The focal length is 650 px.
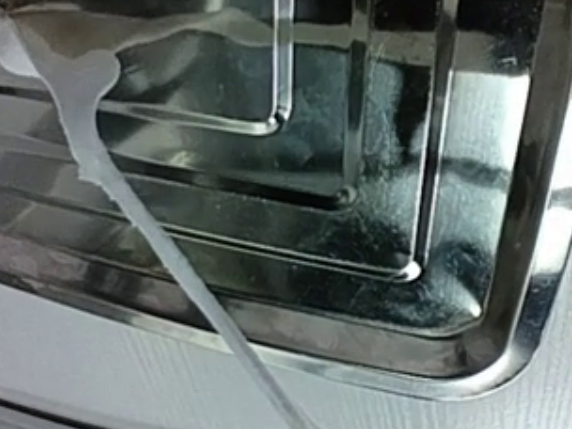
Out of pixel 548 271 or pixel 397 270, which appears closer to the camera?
pixel 548 271

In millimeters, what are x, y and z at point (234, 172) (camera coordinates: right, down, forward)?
(-16, -13, 197)

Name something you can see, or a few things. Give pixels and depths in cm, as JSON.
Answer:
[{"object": "dough", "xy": [66, 44], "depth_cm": 19.2}]

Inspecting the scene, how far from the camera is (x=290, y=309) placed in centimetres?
21.6

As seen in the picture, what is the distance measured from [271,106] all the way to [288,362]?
0.320 feet

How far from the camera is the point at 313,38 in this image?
16.7 cm

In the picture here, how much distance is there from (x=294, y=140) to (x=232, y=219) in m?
0.037

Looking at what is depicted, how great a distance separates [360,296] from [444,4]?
0.313 feet

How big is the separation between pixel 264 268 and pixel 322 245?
0.024 metres

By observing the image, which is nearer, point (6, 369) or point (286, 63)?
point (286, 63)

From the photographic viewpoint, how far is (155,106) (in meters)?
0.196

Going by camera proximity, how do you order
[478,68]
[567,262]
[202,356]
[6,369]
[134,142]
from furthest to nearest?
[6,369] > [202,356] > [134,142] > [567,262] > [478,68]

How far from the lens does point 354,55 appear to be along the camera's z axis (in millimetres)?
166

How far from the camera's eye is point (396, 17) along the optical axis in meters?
0.156

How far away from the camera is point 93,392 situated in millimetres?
307

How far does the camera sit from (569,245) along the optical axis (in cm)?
16.6

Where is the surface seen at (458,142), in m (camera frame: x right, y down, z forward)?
(0.046, -0.019, 0.167)

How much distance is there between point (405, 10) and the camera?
15.4cm
